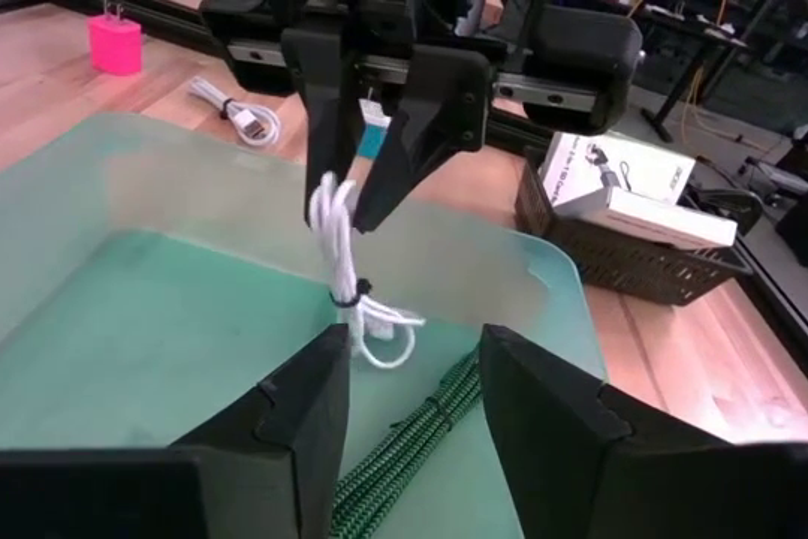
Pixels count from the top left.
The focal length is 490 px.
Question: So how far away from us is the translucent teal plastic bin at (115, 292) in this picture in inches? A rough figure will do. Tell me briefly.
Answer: About 10 inches.

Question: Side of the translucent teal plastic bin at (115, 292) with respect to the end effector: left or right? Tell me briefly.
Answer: I'm going with left.

